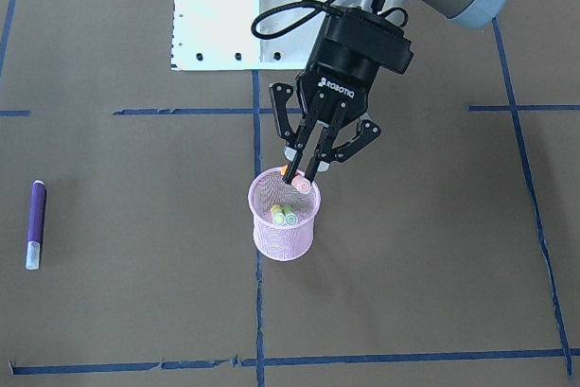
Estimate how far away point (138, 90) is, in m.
1.006
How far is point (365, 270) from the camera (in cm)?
89.1
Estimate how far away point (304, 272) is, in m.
0.887
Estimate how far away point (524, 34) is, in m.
1.079
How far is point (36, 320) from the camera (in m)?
0.845
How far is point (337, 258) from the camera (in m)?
0.897
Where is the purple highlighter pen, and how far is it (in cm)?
(38, 201), 90.5 cm
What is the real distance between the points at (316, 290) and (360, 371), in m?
0.125
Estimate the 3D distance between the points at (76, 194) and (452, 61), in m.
0.623
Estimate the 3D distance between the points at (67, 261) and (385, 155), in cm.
47.7
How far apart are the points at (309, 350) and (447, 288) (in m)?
0.208
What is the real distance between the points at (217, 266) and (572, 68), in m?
0.666
